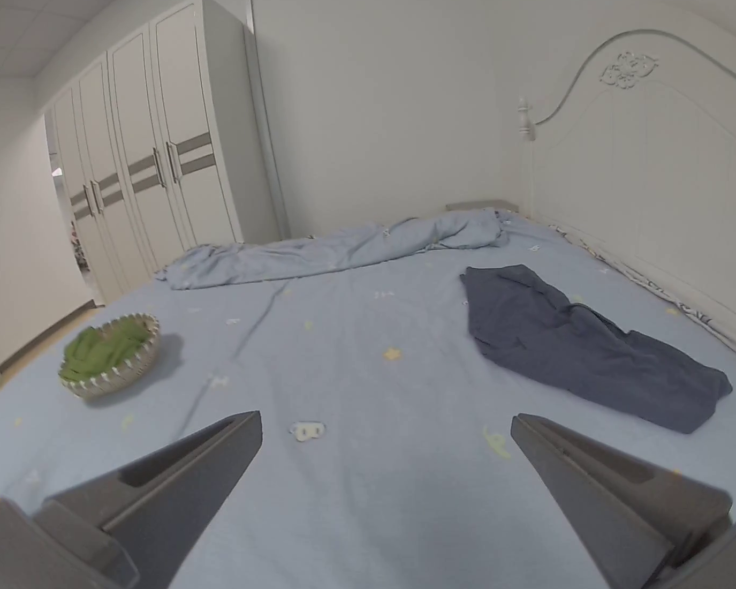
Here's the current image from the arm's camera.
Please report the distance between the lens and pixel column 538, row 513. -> Approximately 19.9 centimeters.
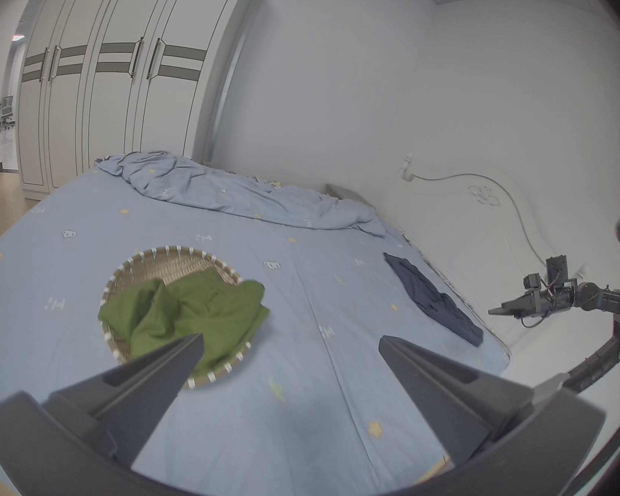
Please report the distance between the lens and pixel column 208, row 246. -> Approximately 52.6 centimeters.
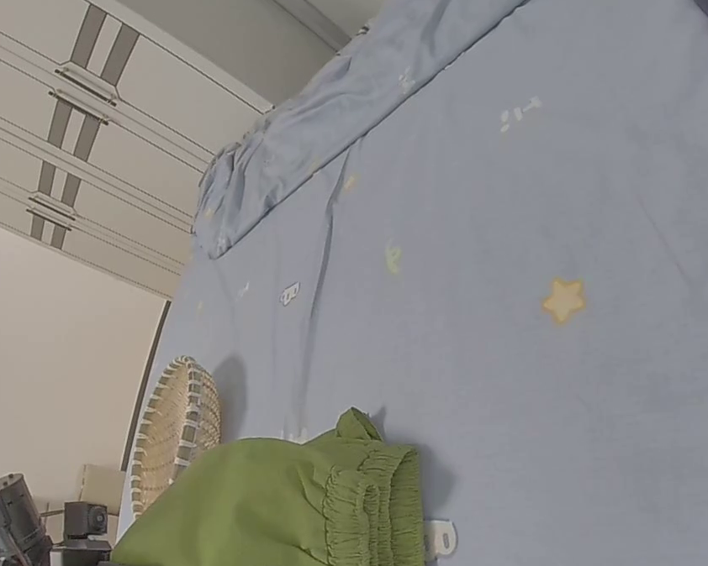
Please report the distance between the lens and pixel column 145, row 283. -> Approximately 250.9 centimeters.
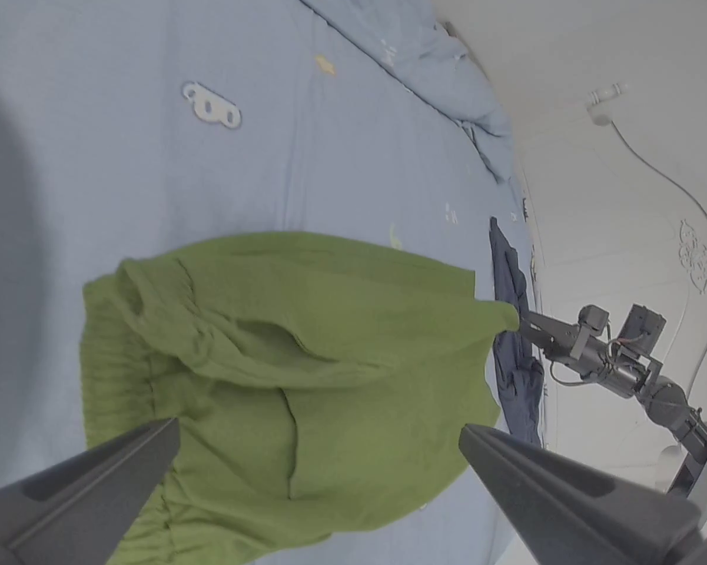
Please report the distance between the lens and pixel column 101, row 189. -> Approximately 13.5 centimeters.
